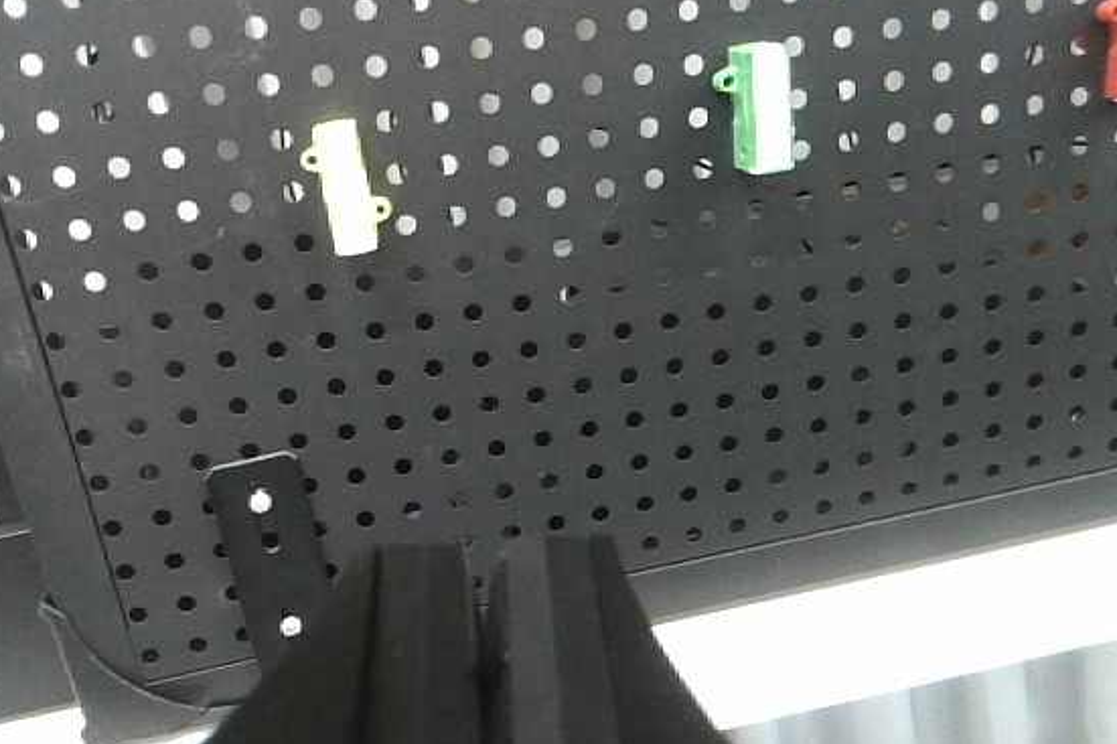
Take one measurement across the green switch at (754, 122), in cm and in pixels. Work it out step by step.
Actual span ≈ 3.9 cm
Edge pixels: (750, 44), (758, 175)
Span in pixels = √((758 - 750)² + (175 - 44)²) = 131 px
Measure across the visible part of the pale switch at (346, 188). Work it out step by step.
Actual span ≈ 4.0 cm
Edge pixels: (322, 124), (370, 250)
Span in pixels = √((370 - 322)² + (250 - 124)²) = 135 px
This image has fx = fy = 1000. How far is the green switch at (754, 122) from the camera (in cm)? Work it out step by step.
Depth = focal length · actual span / span in pixels = 1000 · 3.9 / 131 = 29.8 cm
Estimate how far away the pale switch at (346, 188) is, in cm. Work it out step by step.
Depth = focal length · actual span / span in pixels = 1000 · 4.0 / 135 = 29.6 cm
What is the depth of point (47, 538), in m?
0.33
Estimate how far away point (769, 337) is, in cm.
34.2
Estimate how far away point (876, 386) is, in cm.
35.2
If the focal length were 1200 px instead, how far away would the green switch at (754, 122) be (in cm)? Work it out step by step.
Depth = focal length · actual span / span in pixels = 1200 · 3.9 / 131 = 35.7 cm
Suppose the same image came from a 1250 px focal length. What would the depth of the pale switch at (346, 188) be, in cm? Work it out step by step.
Depth = focal length · actual span / span in pixels = 1250 · 4.0 / 135 = 37.0 cm
